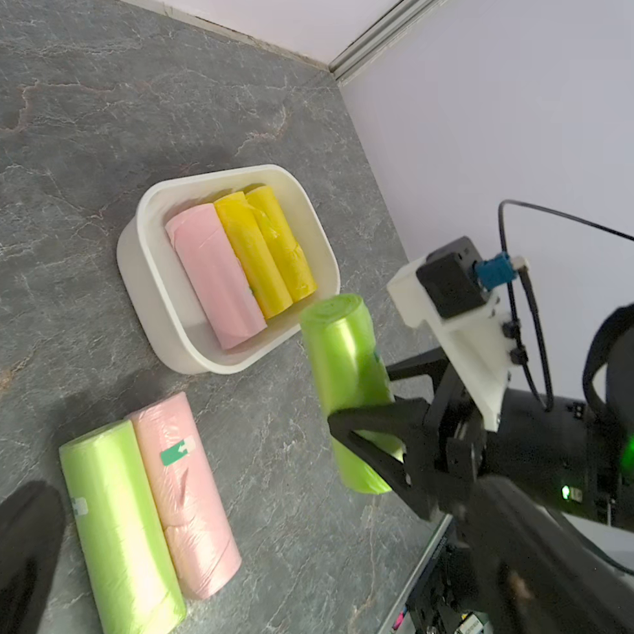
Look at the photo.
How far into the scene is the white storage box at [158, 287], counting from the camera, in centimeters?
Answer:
about 35.2 cm
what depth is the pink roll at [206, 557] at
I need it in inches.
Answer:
about 12.3 in
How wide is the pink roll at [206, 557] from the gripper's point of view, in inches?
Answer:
about 1.8 in
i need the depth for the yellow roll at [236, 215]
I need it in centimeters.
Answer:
about 43.8 cm
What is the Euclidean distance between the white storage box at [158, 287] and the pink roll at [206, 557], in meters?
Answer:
about 0.188 m
